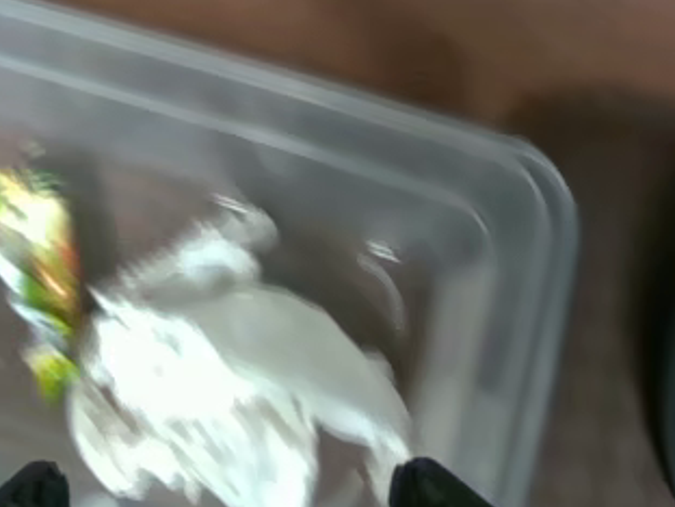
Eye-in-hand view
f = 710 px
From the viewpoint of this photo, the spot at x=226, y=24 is 29.4 cm away.
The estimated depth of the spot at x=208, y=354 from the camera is 19.9 cm.
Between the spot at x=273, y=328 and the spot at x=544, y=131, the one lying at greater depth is the spot at x=544, y=131.
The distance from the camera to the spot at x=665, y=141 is 30.1 cm.
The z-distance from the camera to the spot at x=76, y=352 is 21.2 cm.
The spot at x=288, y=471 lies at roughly 22.4 cm from the camera.
